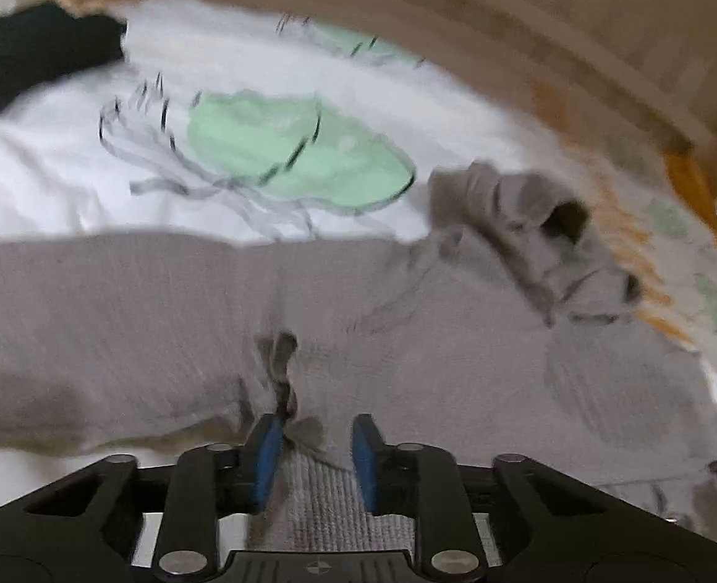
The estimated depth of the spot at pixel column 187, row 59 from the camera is forty-seven centimetres.
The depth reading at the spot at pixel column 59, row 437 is fourteen centimetres.
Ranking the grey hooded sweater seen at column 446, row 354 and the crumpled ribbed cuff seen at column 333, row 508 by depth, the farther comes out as the grey hooded sweater.
